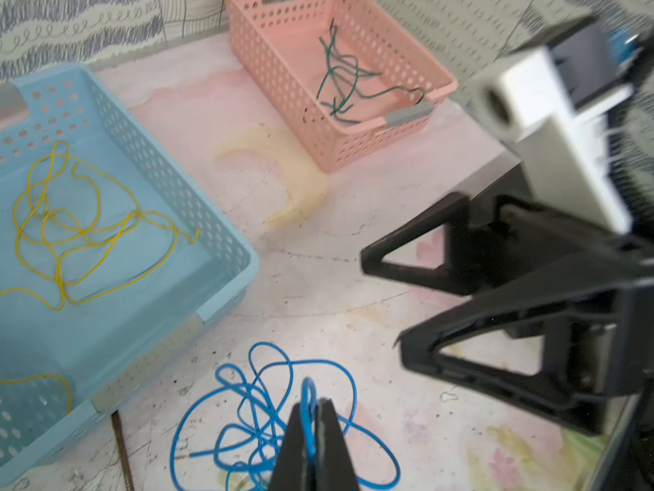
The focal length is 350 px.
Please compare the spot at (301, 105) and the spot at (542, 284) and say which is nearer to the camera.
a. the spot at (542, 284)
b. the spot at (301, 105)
a. the spot at (542, 284)
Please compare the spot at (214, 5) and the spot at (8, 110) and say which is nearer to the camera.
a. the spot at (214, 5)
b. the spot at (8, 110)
b. the spot at (8, 110)
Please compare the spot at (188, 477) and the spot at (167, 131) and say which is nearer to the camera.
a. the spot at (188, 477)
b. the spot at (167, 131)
a. the spot at (188, 477)
